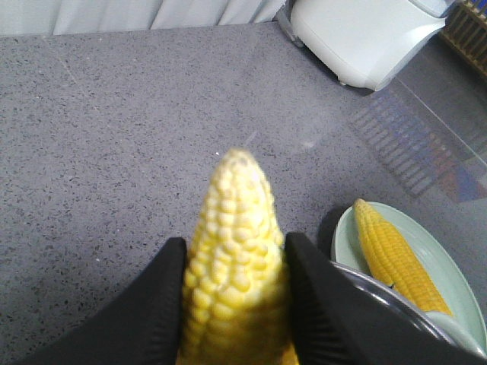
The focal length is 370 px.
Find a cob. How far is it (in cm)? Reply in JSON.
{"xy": [236, 287], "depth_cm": 9.8}
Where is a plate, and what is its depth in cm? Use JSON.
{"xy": [449, 279], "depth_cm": 42.2}
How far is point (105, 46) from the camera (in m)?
0.41
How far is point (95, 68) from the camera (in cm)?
38.3
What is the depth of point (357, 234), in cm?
39.5
